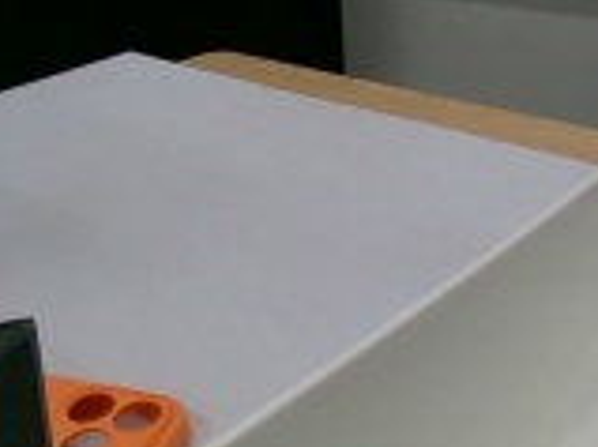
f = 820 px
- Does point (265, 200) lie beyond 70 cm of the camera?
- nope
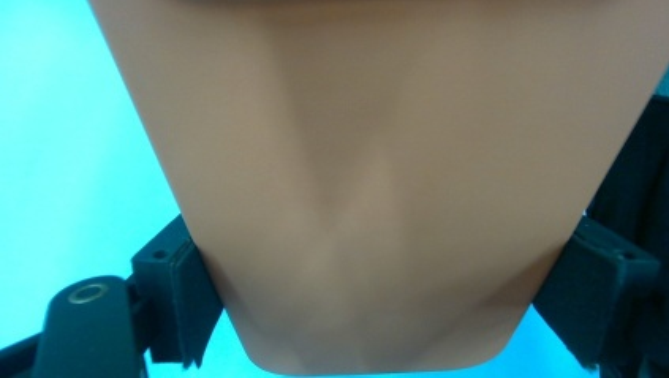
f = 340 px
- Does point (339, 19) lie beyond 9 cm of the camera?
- nope
